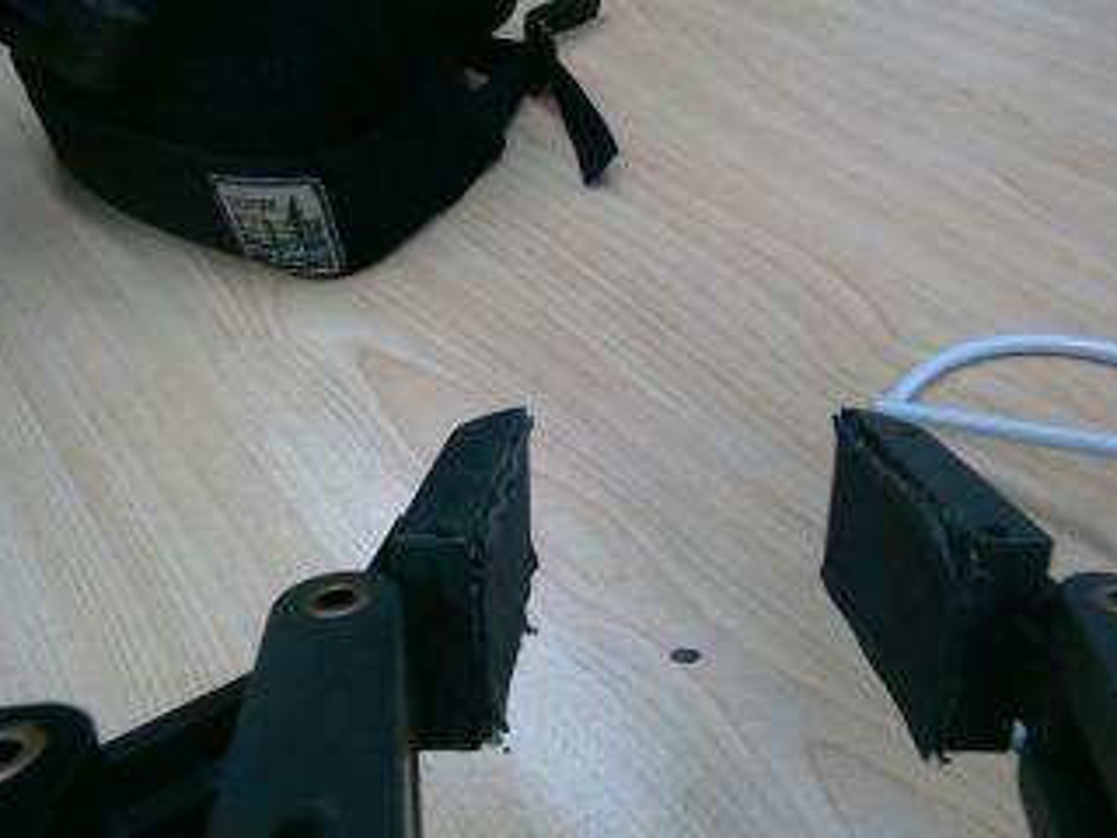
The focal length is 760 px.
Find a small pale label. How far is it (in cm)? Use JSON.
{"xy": [280, 221], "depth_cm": 22.3}
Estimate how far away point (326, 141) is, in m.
0.22
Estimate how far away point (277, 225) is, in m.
0.23
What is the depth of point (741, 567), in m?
0.18
